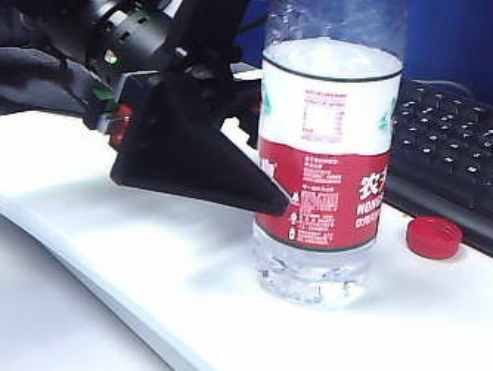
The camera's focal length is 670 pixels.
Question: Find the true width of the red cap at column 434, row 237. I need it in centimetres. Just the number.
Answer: 3.3

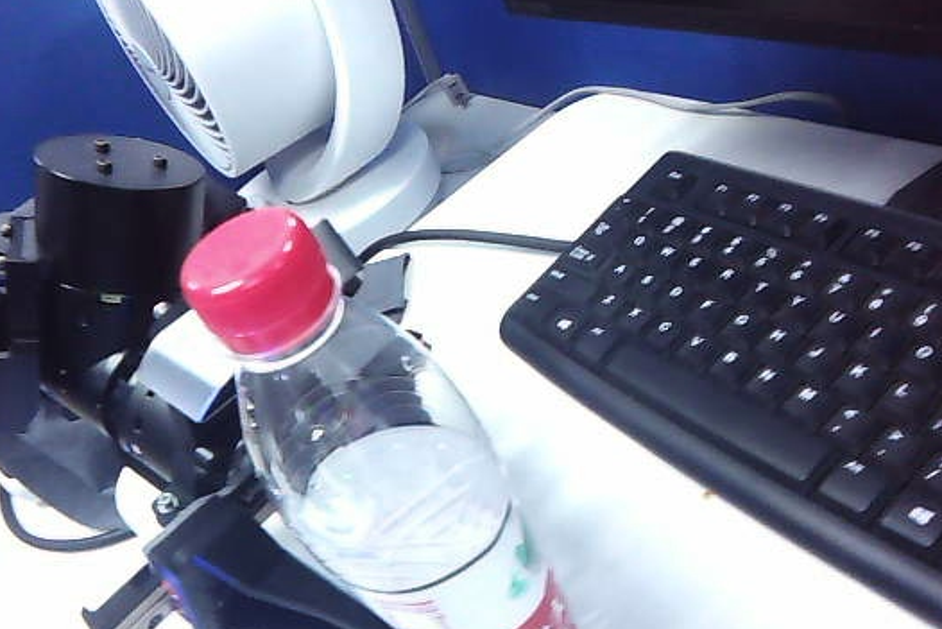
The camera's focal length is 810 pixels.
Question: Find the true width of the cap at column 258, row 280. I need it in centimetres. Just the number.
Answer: 3.0

